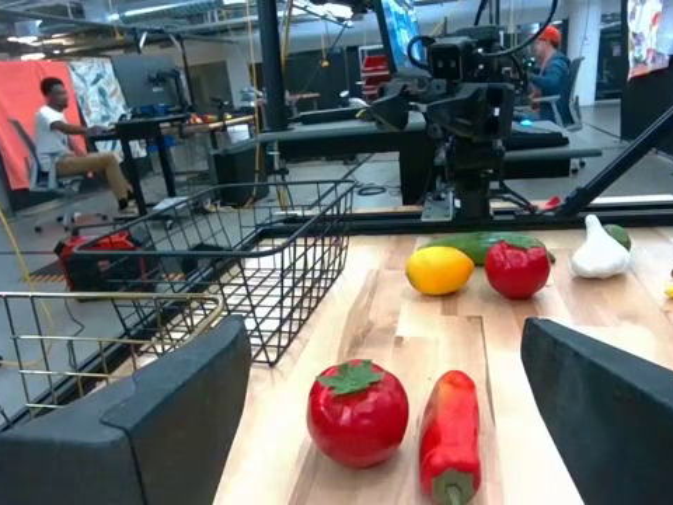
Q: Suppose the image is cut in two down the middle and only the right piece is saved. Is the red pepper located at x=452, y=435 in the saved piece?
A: yes
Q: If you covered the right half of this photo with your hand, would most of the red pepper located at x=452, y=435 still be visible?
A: no
